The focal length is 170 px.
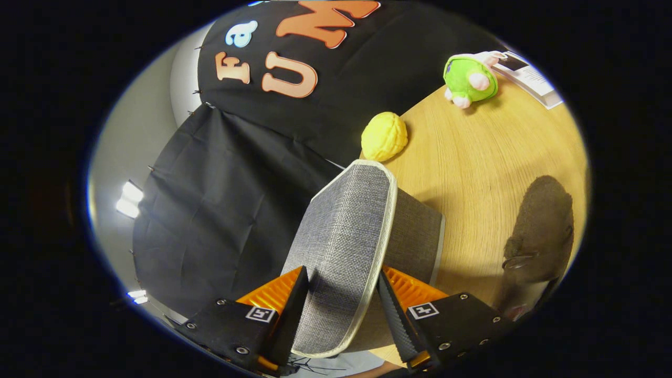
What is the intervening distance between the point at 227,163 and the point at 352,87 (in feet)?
2.85

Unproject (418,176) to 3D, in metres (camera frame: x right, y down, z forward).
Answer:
(0.173, -0.051, 0.358)

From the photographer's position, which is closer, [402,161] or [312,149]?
[402,161]

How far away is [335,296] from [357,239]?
58 mm

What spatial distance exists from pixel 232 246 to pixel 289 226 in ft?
1.26

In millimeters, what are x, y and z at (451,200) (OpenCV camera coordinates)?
(182, 8, 243)

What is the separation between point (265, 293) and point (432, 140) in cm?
44.0

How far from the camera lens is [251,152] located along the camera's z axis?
95.0 cm

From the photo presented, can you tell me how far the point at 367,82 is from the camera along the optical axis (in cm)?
53.5

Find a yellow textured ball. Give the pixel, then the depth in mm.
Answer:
(384, 136), 423 mm

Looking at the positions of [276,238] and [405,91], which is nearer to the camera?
[405,91]

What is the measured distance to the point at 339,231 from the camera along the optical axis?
14.5 centimetres

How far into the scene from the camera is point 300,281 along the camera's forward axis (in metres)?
0.12

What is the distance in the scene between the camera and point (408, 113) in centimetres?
52.2

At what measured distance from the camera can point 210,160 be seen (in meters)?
0.87

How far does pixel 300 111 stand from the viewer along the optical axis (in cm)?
80.4

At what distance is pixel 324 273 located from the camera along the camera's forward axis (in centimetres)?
13.0

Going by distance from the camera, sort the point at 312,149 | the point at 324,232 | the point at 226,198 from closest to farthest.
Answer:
the point at 324,232, the point at 226,198, the point at 312,149

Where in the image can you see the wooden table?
[472, 163]

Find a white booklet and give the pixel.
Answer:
[529, 79]
